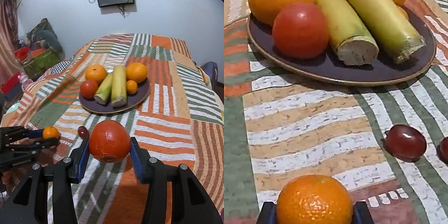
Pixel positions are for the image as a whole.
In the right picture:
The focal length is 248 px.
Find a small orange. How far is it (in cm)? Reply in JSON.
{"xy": [315, 212], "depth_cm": 10.3}
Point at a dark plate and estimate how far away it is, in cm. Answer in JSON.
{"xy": [387, 69], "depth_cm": 20.4}
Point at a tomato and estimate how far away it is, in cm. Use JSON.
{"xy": [300, 29], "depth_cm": 17.7}
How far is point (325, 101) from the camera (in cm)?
18.1
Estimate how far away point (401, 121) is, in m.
0.174
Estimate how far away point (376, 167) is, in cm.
15.0
